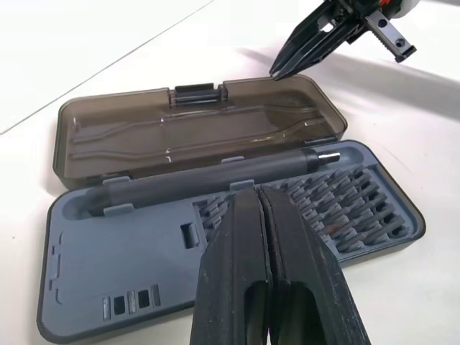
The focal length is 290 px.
Query: How far apart are the lid at (138, 134) and the small black latch at (200, 93) in real space, point to point? Round it.
Result: That's roughly 6 cm.
Query: What's the overall length of the small black latch at (200, 93)? Round it.
Result: close to 4 cm
Query: teleop here, will the small black latch at (200, 93) fit between the pads at 4 cm open?
Result: Yes.
